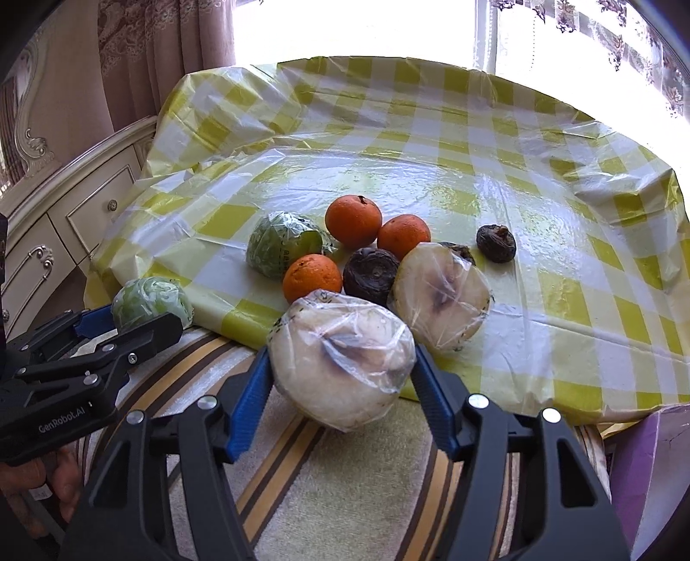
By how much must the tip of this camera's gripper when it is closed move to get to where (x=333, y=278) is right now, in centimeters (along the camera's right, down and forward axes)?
(-0.7, -4.0, 3.2)

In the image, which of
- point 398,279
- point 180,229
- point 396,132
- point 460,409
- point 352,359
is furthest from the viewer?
point 396,132

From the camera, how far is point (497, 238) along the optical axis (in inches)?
7.61

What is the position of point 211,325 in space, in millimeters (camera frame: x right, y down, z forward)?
(-95, 29, 173)

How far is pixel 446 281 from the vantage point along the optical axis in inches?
5.88

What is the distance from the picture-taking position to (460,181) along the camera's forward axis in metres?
0.304

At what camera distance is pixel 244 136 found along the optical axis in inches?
16.86

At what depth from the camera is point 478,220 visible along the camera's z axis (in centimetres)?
24.6

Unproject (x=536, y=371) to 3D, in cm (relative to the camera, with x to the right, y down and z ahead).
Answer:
(12.7, 5.8, 13.4)

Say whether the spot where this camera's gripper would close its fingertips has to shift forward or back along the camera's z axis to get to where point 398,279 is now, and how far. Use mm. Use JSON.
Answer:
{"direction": "forward", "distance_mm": 21}

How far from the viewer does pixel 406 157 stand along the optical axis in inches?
14.15

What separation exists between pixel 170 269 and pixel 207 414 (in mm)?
192

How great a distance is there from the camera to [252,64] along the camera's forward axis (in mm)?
432

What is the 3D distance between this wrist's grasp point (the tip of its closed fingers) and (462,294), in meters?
0.077

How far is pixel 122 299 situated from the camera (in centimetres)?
11.7

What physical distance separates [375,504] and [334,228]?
179 mm

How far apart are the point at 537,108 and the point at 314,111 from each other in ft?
1.715

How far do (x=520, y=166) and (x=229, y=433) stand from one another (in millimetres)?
529

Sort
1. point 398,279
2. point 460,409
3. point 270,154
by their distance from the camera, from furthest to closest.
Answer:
point 270,154
point 398,279
point 460,409

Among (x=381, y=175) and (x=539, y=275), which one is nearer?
(x=539, y=275)

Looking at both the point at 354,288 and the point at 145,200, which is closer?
the point at 354,288

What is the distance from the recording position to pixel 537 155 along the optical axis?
0.371 m

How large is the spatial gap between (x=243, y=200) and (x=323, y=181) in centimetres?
9.7

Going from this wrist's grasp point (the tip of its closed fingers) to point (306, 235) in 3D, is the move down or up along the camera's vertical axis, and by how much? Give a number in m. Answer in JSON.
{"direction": "up", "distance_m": 0.071}

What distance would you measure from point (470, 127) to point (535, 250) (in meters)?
0.364

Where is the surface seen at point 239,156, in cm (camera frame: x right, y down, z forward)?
(-17.5, -21.3, 38.4)

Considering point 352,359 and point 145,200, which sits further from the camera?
point 145,200
